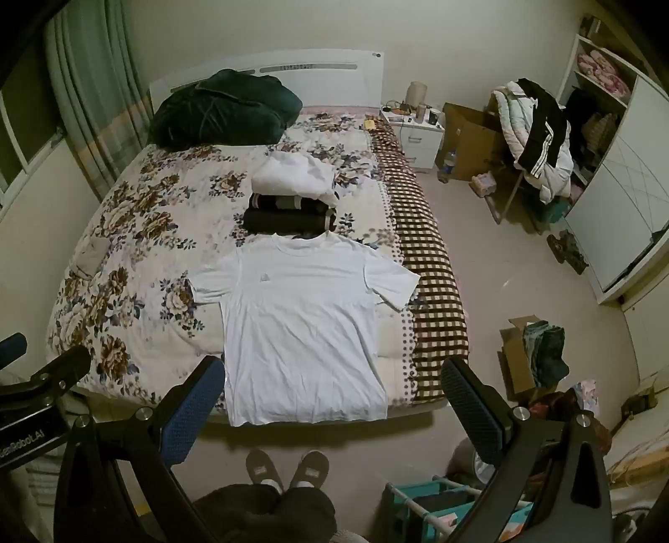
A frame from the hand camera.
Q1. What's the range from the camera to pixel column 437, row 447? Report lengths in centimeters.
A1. 100 cm

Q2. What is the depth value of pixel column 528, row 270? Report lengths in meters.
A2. 1.66 m

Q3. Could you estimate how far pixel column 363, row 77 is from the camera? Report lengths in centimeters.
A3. 146 cm

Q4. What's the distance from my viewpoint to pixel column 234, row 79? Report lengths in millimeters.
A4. 1149 mm

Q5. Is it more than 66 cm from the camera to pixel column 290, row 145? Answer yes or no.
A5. yes

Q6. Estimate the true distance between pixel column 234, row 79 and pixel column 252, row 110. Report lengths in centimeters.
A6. 37 cm

